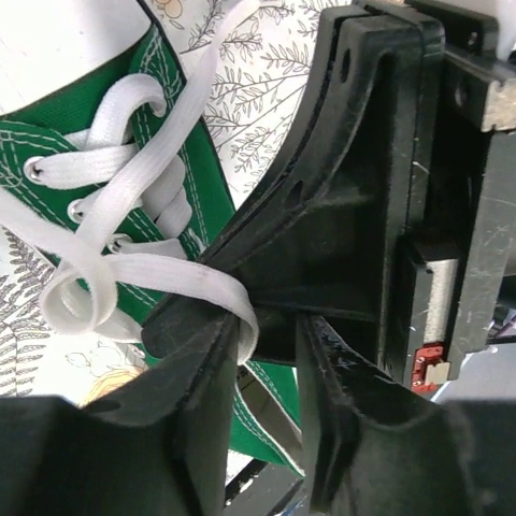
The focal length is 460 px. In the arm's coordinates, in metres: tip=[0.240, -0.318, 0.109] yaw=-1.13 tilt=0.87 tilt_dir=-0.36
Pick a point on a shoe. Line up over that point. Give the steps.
Shoe: pixel (71, 113)
Where the gripper would land: (269, 320)
Error right in the picture ≈ -0.038 m
Error up in the picture ≈ 0.064 m
Picture right, in the arm's axes = (cos(yaw), sin(yaw)) = (cos(-1.13), sin(-1.13)) = (0.427, -0.904)
Picture up, in the arm's axes = (-sin(yaw), cos(yaw)) = (0.904, 0.427)
Move = error right × picture right + error up × picture up = -0.038 × (0.427, -0.904) + 0.064 × (0.904, 0.427) = (0.042, 0.062) m
Target = tip + move = (0.240, -0.318) + (0.042, 0.062) = (0.282, -0.256) m
Length of the move = √(0.042² + 0.062²) = 0.075 m
Lined up before moving (within 0.02 m)? 0.075 ≥ 0.02, so no
